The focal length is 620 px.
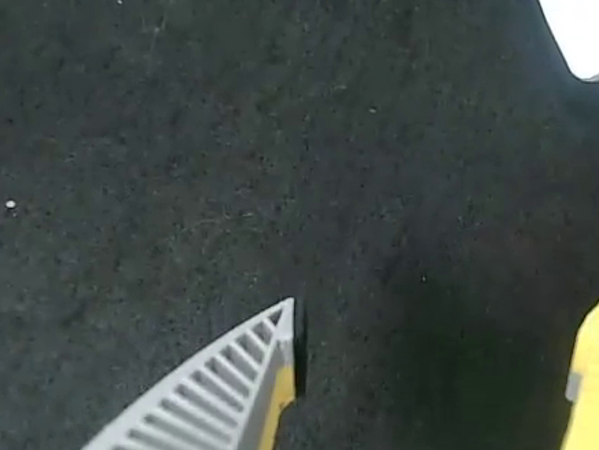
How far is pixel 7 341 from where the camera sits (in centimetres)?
16.9

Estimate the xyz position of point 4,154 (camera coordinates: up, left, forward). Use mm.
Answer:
(19, 79, 173)

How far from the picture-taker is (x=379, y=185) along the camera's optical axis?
16.7cm

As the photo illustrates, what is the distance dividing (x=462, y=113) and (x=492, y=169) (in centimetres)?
1.7

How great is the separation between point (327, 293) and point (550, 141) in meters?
0.073

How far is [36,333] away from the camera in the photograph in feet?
0.555

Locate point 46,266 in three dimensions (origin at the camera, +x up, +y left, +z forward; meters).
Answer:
(-0.011, 0.067, 0.170)

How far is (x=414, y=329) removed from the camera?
0.164 meters

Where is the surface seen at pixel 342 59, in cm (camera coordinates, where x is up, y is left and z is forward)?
(4.5, -1.2, 17.0)

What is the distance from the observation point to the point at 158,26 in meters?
0.173

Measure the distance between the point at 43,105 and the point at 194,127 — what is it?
0.041m

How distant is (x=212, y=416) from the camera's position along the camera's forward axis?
0.096 m

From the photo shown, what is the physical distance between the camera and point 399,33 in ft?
0.557

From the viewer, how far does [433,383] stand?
0.535 feet

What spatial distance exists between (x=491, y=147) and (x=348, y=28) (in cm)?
5.1

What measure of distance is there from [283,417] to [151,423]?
7.6cm

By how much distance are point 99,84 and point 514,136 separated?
11.3 cm

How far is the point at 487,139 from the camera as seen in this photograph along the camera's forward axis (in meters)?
0.167
